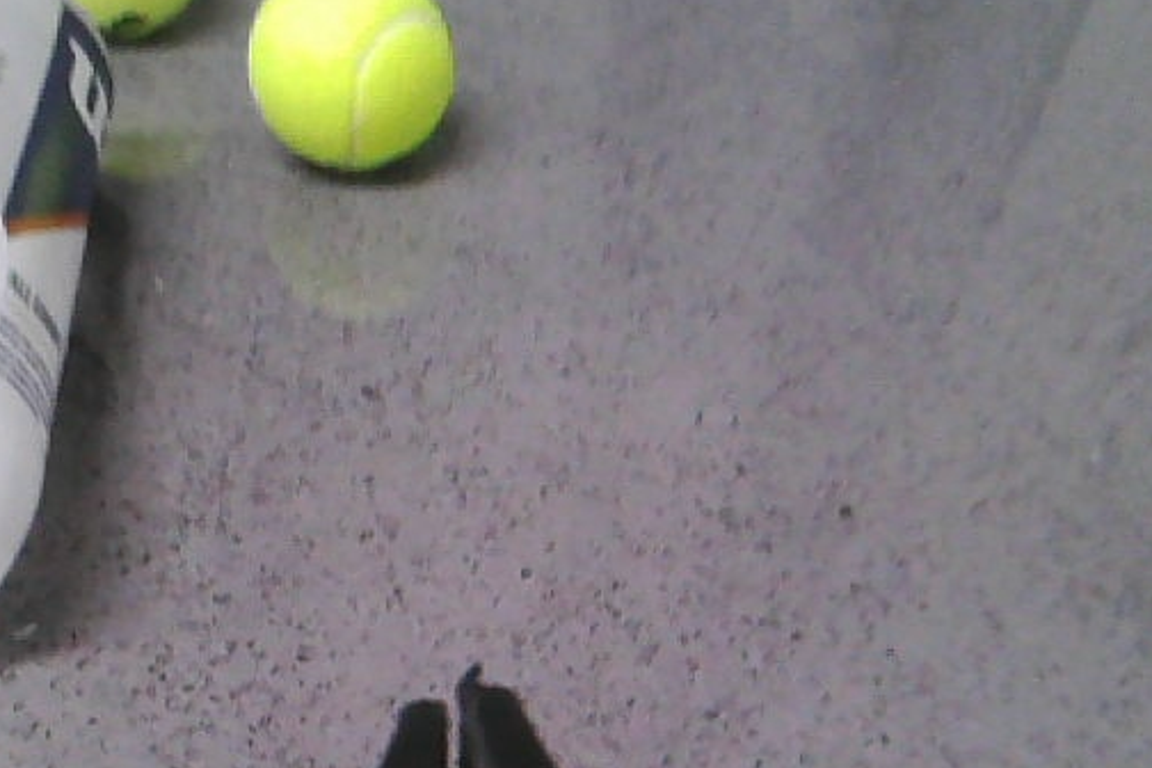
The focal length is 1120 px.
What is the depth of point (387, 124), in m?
0.360
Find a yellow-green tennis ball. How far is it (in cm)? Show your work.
Pixel: (348, 35)
Opposite edges: (250, 62), (453, 62)
Size in the image = 453 - 250 = 203 px
Actual size ≈ 6.5 cm
Depth = focal length × actual size / size in the image = 1120 × 6.5 / 203 = 35.9 cm
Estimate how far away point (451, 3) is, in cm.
48.2
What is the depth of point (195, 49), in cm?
44.3
